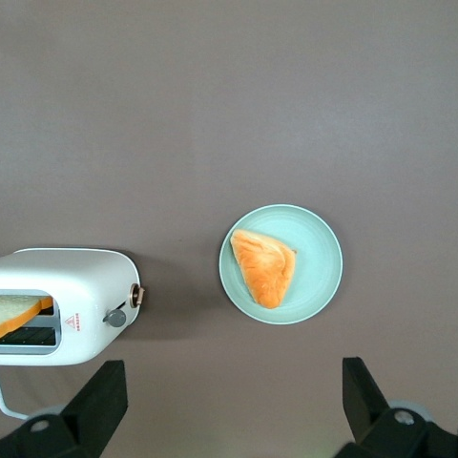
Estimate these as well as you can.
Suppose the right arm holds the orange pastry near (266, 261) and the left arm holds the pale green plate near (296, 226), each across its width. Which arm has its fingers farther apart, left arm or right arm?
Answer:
Left arm.
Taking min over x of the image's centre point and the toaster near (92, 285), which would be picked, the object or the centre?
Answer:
The object.
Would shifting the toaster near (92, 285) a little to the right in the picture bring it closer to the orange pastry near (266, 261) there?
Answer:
Yes.
